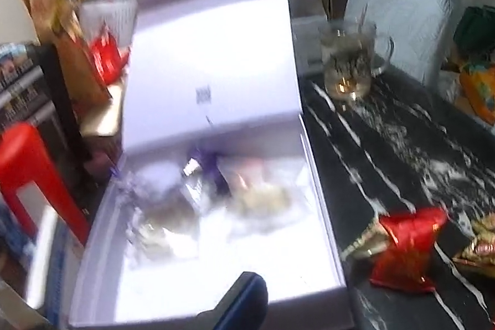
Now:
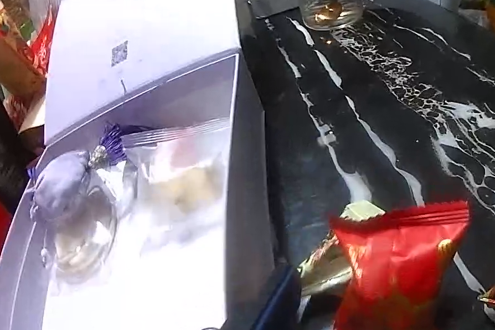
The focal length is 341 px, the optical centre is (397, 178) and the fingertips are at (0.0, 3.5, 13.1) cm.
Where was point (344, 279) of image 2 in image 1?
[379, 249]
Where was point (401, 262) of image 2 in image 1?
[416, 235]
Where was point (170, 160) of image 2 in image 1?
[262, 179]
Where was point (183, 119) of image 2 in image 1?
[255, 152]
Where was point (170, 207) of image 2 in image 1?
[250, 211]
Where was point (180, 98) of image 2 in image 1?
[254, 137]
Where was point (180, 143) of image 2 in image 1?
[263, 168]
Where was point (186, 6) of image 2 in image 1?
[260, 72]
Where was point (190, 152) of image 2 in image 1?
[270, 176]
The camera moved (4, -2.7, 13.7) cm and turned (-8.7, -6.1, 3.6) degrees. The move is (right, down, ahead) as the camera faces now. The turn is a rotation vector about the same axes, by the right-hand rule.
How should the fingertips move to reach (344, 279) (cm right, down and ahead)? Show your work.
In image 1: (379, 249)
Lens distortion: small
With the camera's turn undone = (379, 249) rotated by (8.7, 6.1, -3.6) degrees = (418, 196)
Shift in y = 196 − 279 = -83 px
Pixels from centre = 196 − 178 = 18 px
Depth = (focal length × move down − pixels from centre × move ahead) / shift = (341 × (-2.7) − 18 × 13.7) / (-83) = (-920.7 − 246.6) / (-83) = -1167.3 / (-83) = 14.1 cm
Right of the camera ≈ -2.3 cm
Down from the camera ≈ 4.4 cm
From the fingertips = (right, down, depth) − fingertips = (-2.3, 4.4, 14.1) − (0.0, 3.5, 13.1) = (-2.3, 0.9, 1.0) cm
Would closing now pinch that exact spot? maybe
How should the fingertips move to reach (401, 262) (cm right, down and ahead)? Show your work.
In image 1: (416, 235)
Lens distortion: small
With the camera's turn undone = (416, 235) rotated by (8.7, 6.1, -3.6) degrees = (454, 181)
Shift in y = 181 − 262 = -81 px
Pixels from centre = 181 − 178 = 3 px
Depth = (focal length × move down − pixels from centre × move ahead) / shift = (341 × (-2.7) − 3 × 13.7) / (-81) = (-920.7 − 41.1) / (-81) = -961.8 / (-81) = 11.9 cm
Right of the camera = (x − centre x) × depth / focal length = (401 − 397) × 11.9 / 341 = 0.1 cm
Down from the camera = (y − centre y) × depth / focal length = (262 − 178) × 11.9 / 341 = 2.9 cm
From the fingertips = (right, down, depth) − fingertips = (0.1, 2.9, 11.9) − (0.0, 3.5, 13.1) = (0.1, -0.6, -1.2) cm
Would closing now pinch that exact spot? yes
